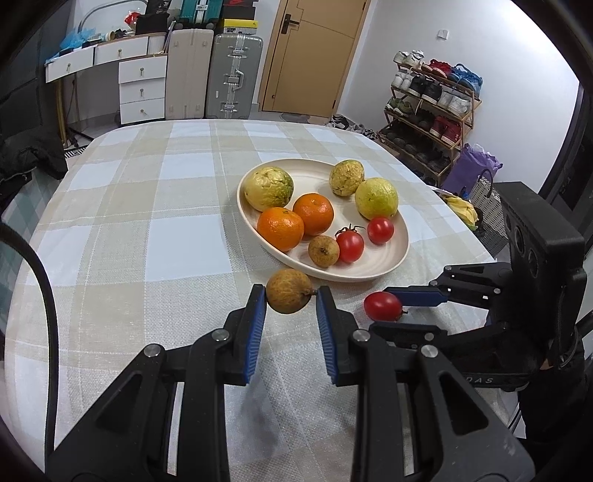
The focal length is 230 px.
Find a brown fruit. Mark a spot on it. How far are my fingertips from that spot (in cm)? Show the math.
Where the fingertips would meet: at (290, 291), depth ≈ 13.1 cm
Brown fruit: at (288, 296), depth ≈ 10.9 cm
Forward = object depth - fingertip depth = 10.9 - 13.1 = -2.2 cm
Right of the fingertips ≈ -0.1 cm
Down from the fingertips ≈ -0.3 cm
Total distance = √(forward² + right² + down²) = √((-2.2)² + (-0.1)² + (-0.3)²) = 2.2 cm
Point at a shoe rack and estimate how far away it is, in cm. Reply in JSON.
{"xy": [429, 111], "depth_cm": 124.7}
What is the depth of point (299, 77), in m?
1.870
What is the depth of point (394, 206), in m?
0.245
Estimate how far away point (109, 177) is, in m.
0.229
